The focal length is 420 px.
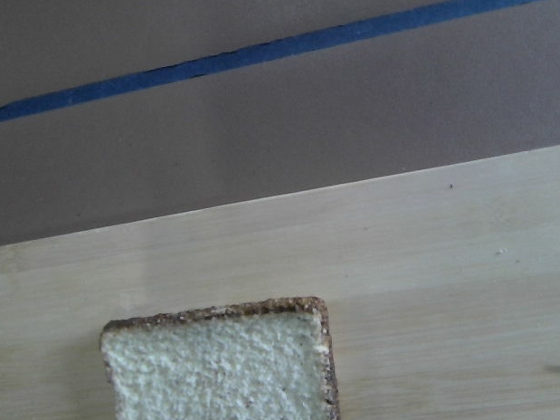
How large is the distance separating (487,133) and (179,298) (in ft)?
0.58

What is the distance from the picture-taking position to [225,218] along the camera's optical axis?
213mm

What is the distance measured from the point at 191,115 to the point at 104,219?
7.7 cm

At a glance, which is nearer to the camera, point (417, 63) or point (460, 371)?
point (460, 371)

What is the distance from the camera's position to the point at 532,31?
0.21 metres

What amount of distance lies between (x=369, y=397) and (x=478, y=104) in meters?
0.15

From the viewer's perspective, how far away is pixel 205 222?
214mm

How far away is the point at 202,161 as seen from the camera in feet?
0.75

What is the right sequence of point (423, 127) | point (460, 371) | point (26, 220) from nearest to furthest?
point (460, 371), point (423, 127), point (26, 220)

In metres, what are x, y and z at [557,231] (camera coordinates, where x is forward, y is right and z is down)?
(0.189, 0.126, 0.010)

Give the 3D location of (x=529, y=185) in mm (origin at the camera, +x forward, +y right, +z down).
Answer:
(192, 115, -11)

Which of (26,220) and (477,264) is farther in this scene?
(26,220)

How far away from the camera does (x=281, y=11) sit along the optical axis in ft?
0.74

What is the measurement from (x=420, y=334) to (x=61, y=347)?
0.603 feet

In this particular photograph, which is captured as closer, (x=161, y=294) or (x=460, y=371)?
(x=460, y=371)

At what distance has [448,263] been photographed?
0.20 meters

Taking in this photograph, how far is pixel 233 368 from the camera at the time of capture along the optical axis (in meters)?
0.20

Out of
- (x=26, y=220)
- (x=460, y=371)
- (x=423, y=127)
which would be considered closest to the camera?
(x=460, y=371)

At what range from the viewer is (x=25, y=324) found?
0.23 m

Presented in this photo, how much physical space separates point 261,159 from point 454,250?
0.11 meters

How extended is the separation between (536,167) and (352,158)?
85 mm

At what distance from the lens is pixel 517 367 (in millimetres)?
189

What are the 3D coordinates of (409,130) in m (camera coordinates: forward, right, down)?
(0.214, 0.066, -0.041)
